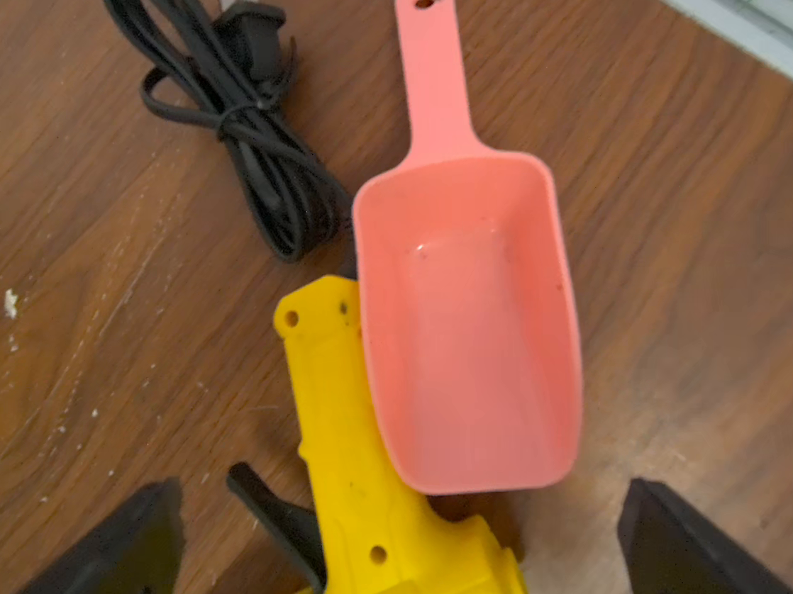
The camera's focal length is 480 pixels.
Measured left/right from the fingertips, the pink scoop at (468, 329) sits 0.02 m right.
In the photo, the yellow glue gun at (342, 439) is found to the left of the gripper.
